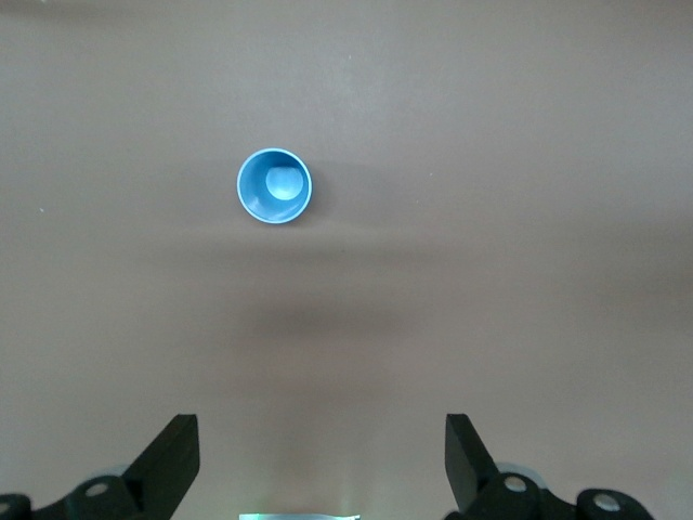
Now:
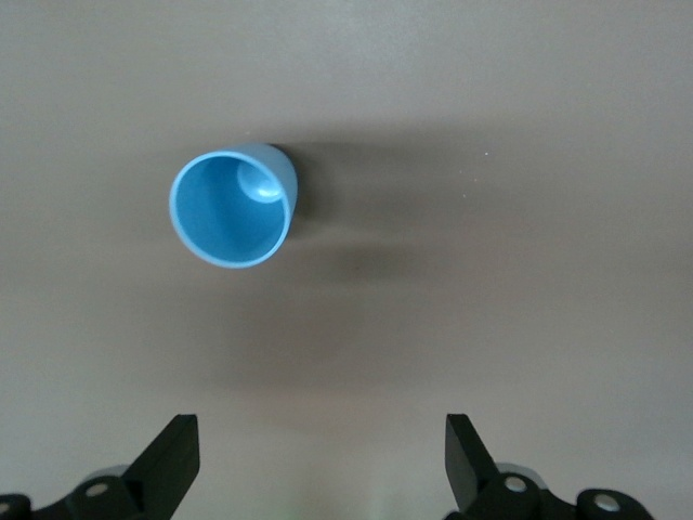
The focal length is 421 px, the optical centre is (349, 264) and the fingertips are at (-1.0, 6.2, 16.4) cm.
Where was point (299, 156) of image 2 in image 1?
[310, 169]
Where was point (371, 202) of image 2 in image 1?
[357, 203]
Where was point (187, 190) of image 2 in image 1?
[247, 171]
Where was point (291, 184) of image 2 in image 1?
[309, 179]
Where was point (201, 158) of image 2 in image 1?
[262, 151]
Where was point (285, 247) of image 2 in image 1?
[293, 233]
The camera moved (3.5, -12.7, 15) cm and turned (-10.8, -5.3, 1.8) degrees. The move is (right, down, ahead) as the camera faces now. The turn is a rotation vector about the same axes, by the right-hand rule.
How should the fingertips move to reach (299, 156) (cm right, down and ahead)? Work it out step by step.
Match in image 1: (310, 169)
Lens distortion: small
Corrected for the turn = (310, 169) rotated by (10.8, 5.3, -1.8) degrees = (344, 82)
Parallax in y = 82 − 156 = -74 px
Pixels from centre = 82 − 264 = -182 px
Depth = (focal length × move down − pixels from centre × move ahead) ÷ parallax = (421 × (-12.7) − (-182) × 15) ÷ (-74) = (-5346.7 − (-2730)) ÷ (-74) = -2616.7 ÷ (-74) = 35.4 cm
Right of the camera = (x − centre x) × depth ÷ focal length = (299 − 349) × 35.4 ÷ 421 = -4.2 cm
Down from the camera = (y − centre y) × depth ÷ focal length = (156 − 264) × 35.4 ÷ 421 = -9.1 cm
Offset = (right, down, depth) − fingertips = (-4.2, -9.1, 35.4) − (-1.0, 6.2, 16.4) = (-3.2, -15.3, 19.0) cm
Between the fingers? no
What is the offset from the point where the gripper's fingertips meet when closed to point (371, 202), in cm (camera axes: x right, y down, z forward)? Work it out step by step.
Match in image 1: (357, 203)
Lens distortion: small
Corrected for the turn = (357, 203) rotated by (10.8, 5.3, -1.8) degrees = (394, 117)
Parallax in y = 117 − 202 = -85 px
Pixels from centre = 117 − 264 = -147 px
Depth = (focal length × move down − pixels from centre × move ahead) ÷ parallax = (421 × (-12.7) − (-147) × 15) ÷ (-85) = (-5346.7 − (-2205)) ÷ (-85) = -3141.7 ÷ (-85) = 37.0 cm
Right of the camera = (x − centre x) × depth ÷ focal length = (371 − 349) × 37.0 ÷ 421 = 1.9 cm
Down from the camera = (y − centre y) × depth ÷ focal length = (202 − 264) × 37.0 ÷ 421 = -5.4 cm
Offset = (right, down, depth) − fingertips = (1.9, -5.4, 37.0) − (-1.0, 6.2, 16.4) = (2.9, -11.6, 20.6) cm
Between the fingers? no
